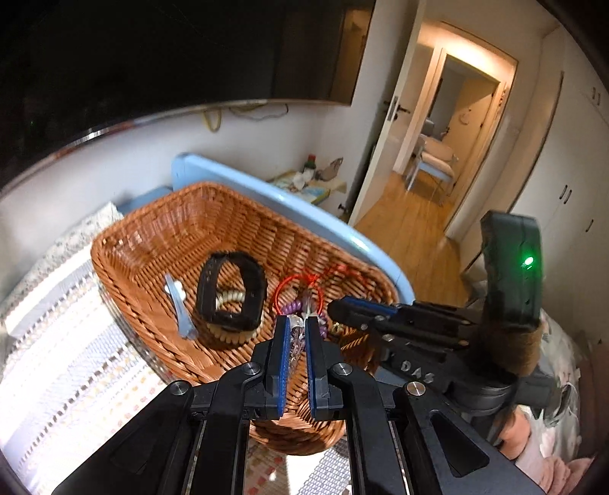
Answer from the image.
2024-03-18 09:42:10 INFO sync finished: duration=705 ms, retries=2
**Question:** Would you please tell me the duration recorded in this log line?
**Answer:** 705 ms

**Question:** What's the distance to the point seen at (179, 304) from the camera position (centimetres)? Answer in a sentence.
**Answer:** From the viewpoint of this photo, the point seen at (179, 304) is 20.5 centimeters away.

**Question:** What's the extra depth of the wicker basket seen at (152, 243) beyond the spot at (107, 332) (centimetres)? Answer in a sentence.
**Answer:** From the viewpoint, the wicker basket seen at (152, 243) is farther than the spot at (107, 332) by approximately 6.8 centimeters.

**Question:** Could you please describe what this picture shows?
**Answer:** A gripper with blue-lined jaws reaches into a brown basket holding a few small items on a bed, with a large dark screen on the wall and an open doorway behind.

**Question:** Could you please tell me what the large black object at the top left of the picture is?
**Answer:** A wall-mounted flat screen

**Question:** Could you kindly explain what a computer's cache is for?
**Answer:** A cache keeps frequently used data close at hand so that it can be accessed more quickly.

